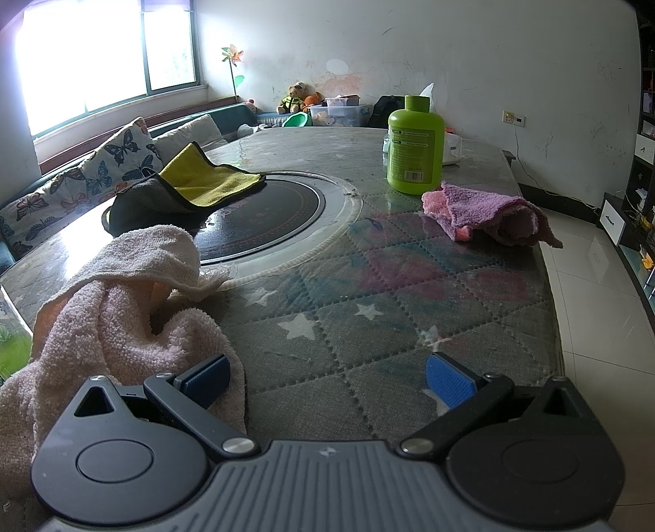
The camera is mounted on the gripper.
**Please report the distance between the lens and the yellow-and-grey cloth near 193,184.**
about 0.429 m

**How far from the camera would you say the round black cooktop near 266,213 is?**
about 0.332 m

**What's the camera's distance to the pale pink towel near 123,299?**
about 0.141 m

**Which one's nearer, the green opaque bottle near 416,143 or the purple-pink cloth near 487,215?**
the purple-pink cloth

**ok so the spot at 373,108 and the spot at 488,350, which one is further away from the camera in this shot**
the spot at 373,108

